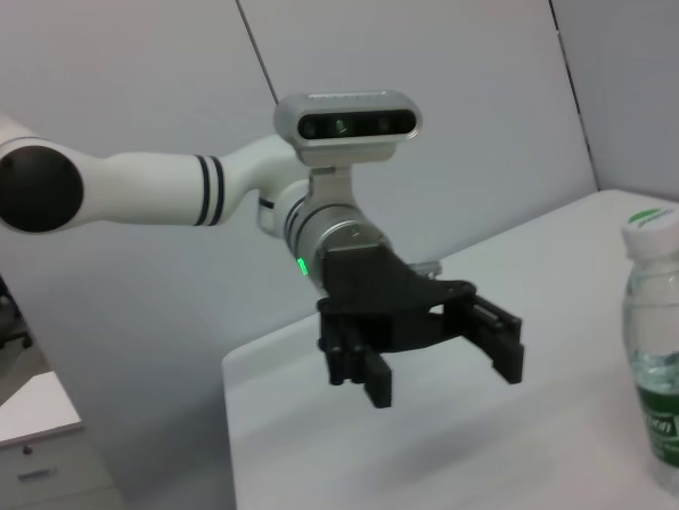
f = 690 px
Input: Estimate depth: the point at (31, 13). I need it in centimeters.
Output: It's 77.8 cm away.
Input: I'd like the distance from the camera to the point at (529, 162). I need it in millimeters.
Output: 980 mm from the camera.
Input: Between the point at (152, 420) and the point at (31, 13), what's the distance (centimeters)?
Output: It's about 52.0 cm.
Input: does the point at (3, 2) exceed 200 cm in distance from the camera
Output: Nope
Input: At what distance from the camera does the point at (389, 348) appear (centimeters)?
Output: The camera is 41.7 cm from the point at (389, 348).
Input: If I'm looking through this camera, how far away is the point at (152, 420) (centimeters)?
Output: Around 92.9 cm.
